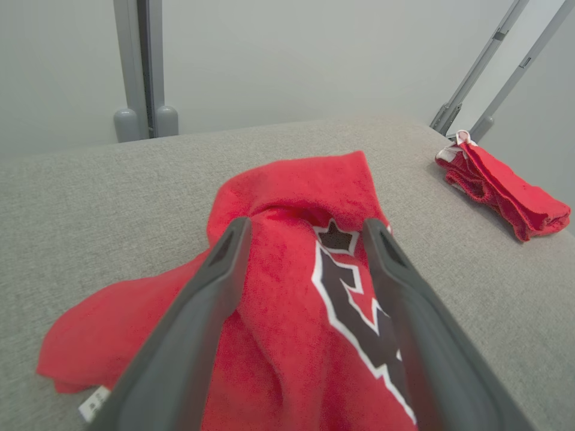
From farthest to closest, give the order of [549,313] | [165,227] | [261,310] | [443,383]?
[549,313], [165,227], [261,310], [443,383]

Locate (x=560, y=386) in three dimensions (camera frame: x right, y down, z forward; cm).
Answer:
(22.5, 14.2, 21.4)

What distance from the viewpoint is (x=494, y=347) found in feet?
0.717

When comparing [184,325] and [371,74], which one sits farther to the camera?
[371,74]

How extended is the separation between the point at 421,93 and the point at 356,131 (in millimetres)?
655

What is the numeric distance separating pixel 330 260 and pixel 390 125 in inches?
16.89

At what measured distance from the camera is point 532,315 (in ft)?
0.829

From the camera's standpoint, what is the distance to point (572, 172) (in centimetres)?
68.4

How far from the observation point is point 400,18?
65.6 cm

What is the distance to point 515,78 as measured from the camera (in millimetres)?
783

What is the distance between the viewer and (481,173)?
12.74 inches

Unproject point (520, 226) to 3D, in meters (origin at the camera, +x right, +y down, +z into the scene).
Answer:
(0.273, 0.014, 0.316)

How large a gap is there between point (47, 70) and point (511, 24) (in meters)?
1.143

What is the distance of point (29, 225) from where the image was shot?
0.694 ft

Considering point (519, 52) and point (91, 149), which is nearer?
point (91, 149)

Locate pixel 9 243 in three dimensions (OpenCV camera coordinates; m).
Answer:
(-0.180, 0.018, 0.199)

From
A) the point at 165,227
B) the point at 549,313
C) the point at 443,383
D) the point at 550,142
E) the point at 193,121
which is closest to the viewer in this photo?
the point at 443,383

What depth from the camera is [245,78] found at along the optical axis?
0.595 meters

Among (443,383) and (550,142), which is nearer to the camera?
(443,383)

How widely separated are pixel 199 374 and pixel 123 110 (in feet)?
1.891

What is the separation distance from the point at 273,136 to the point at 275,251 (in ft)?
0.927

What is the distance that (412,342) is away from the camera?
0.209 feet

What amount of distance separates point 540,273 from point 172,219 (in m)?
0.382
